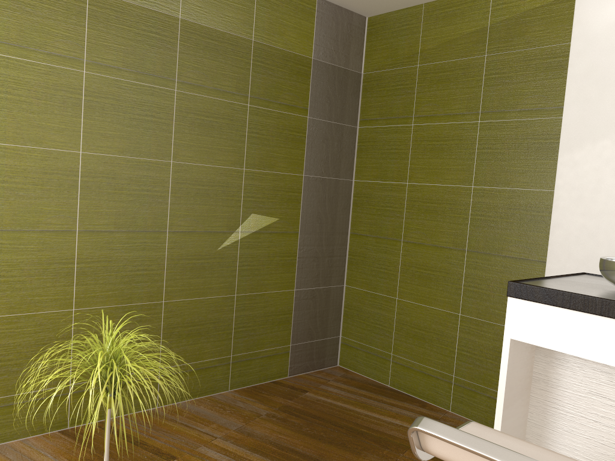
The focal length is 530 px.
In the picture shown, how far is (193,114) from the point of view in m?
3.20

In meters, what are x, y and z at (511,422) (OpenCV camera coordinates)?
(0.73, 0.68, 1.90)

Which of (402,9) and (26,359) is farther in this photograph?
(402,9)

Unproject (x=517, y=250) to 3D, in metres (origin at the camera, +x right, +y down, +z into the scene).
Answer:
(1.26, 0.12, 3.20)

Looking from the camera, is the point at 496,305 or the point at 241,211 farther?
the point at 241,211

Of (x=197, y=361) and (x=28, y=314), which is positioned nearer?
(x=28, y=314)

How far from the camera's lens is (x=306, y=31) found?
3.71m

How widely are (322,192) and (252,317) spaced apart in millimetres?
1053

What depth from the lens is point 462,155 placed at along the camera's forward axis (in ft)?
11.4

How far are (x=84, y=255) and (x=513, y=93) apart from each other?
2.65 m

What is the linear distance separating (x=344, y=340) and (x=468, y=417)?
1.15m

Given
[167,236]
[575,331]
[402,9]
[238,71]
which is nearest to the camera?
[575,331]

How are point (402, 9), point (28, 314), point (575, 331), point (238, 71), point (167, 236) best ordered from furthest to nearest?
point (402, 9), point (238, 71), point (167, 236), point (28, 314), point (575, 331)

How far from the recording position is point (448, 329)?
11.6 ft

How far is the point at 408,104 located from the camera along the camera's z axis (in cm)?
381

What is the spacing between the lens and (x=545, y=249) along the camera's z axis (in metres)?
3.08

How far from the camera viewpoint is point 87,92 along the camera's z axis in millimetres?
2777

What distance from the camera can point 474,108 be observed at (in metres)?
3.42

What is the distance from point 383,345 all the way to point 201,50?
241cm

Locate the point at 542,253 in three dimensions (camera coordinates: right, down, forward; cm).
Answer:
(136, 13, 309)

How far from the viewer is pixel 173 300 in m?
3.25

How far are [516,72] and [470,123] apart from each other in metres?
0.41

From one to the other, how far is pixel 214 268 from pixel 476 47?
220cm
